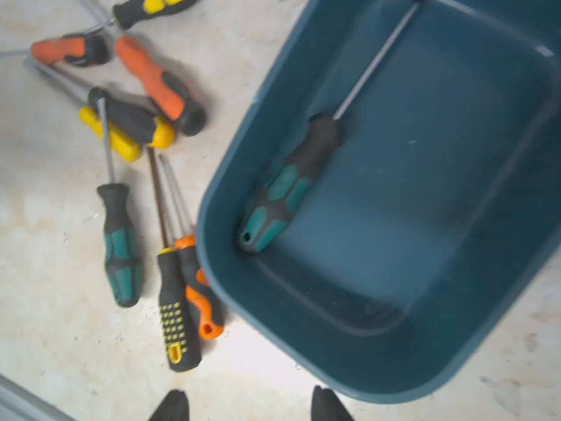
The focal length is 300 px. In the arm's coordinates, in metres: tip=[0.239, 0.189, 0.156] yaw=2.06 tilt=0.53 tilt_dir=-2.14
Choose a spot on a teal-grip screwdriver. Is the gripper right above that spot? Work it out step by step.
Teal-grip screwdriver: pixel (124, 269)
Going straight down, the gripper lands at: (303, 291)
Gap right in the picture ≈ -0.146 m
Gap up in the picture ≈ 0.012 m
Picture right, in the arm's axes = (cos(yaw), sin(yaw)) = (cos(2.06), sin(2.06)) = (-0.470, 0.883)
Picture up, in the arm's axes = (-sin(yaw), cos(yaw)) = (-0.883, -0.470)
Move = gap right × picture right + gap up × picture up = -0.146 × (-0.470, 0.883) + 0.012 × (-0.883, -0.470) = (0.058, -0.135) m
New position = tip + move = (0.239, 0.189) + (0.058, -0.135) = (0.297, 0.054) m
Distance to move = √(0.058² + (-0.135)²) = 0.147 m
Lined up (within 0.02 m)? 0.147 ≥ 0.02, so no
